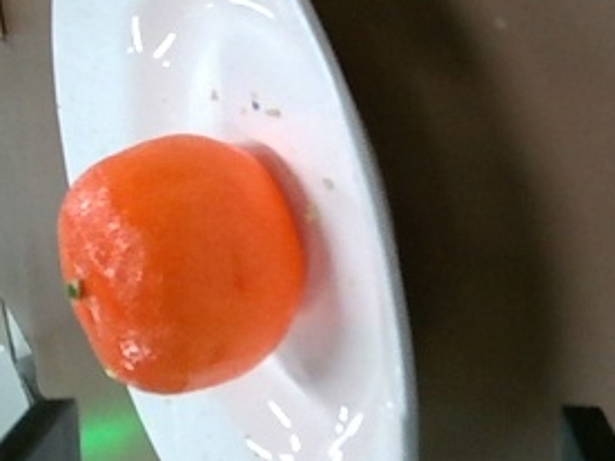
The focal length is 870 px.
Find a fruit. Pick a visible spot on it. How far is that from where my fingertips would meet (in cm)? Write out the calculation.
Where the fingertips would meet: at (325, 428), depth ≈ 16.4 cm
Fruit: at (181, 243), depth ≈ 21.8 cm
Forward = object depth − fingertip depth = 21.8 − 16.4 = 5.4 cm
Right of the fingertips ≈ -4.0 cm
Down from the fingertips ≈ -2.7 cm
Total distance = √(forward² + right² + down²) = √(5.4² + (-4.0)² + (-2.7)²) = 7.2 cm
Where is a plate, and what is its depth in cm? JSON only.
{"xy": [186, 23], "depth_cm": 26.8}
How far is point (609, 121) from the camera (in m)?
0.15
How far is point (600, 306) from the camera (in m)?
0.16
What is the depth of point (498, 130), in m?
0.17
